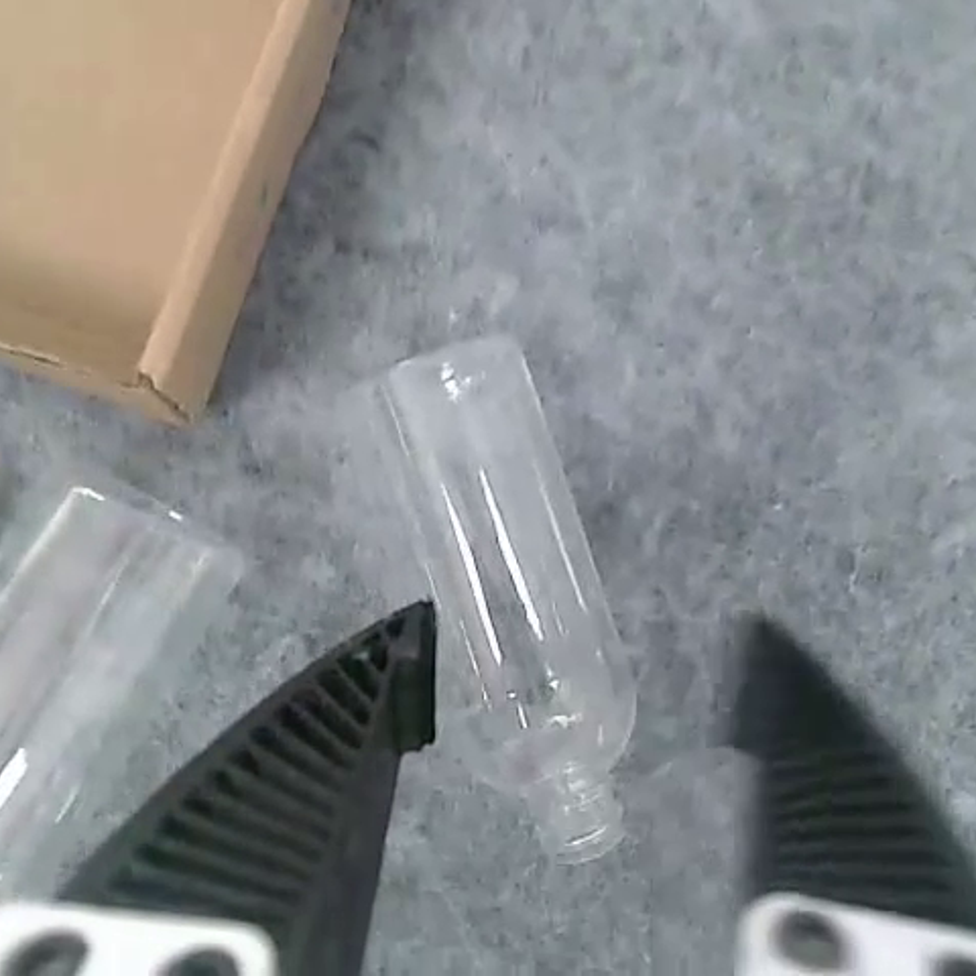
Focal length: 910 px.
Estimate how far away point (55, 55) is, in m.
0.214
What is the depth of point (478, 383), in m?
0.232
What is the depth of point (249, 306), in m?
0.222
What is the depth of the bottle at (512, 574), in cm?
22.7
